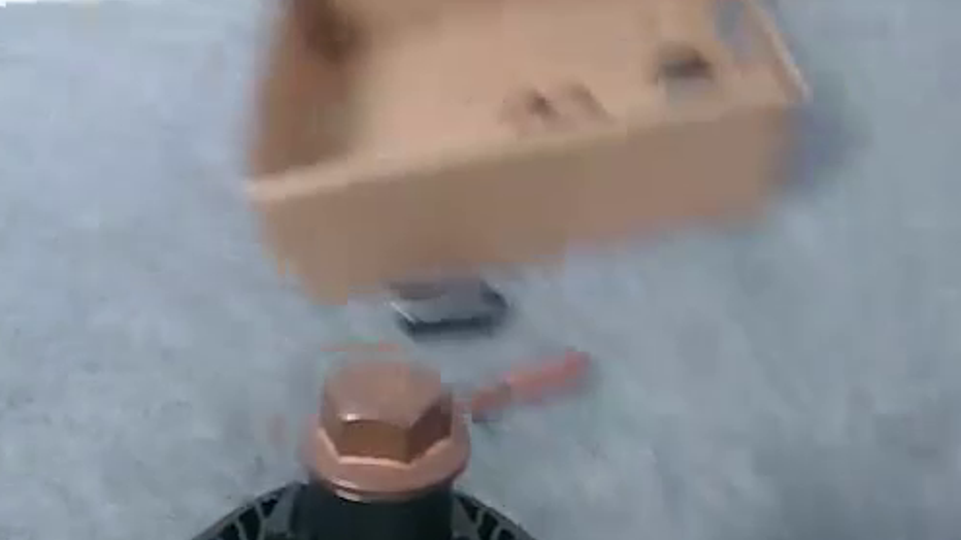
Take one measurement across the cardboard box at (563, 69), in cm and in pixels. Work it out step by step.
Physical span ~ 19.9 cm
Edges: (255, 134), (774, 25)
Span in the image = sqrt((774 - 255)**2 + (134 - 25)**2) = 530 px
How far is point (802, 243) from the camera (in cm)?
32.8
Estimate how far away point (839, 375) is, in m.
0.29
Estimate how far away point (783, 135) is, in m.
0.30
